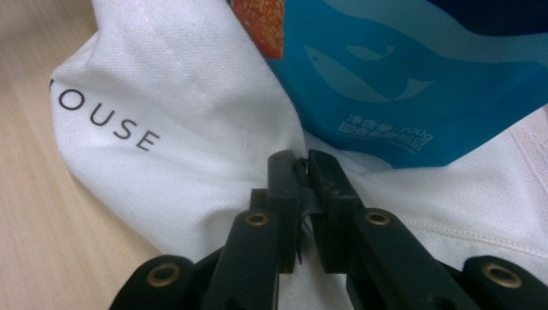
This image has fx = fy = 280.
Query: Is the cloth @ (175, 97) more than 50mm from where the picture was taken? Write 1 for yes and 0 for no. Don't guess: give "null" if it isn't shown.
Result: 1
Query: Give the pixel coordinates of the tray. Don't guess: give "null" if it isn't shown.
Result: null
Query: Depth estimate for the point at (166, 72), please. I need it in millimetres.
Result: 100
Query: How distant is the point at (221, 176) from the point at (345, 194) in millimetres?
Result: 54
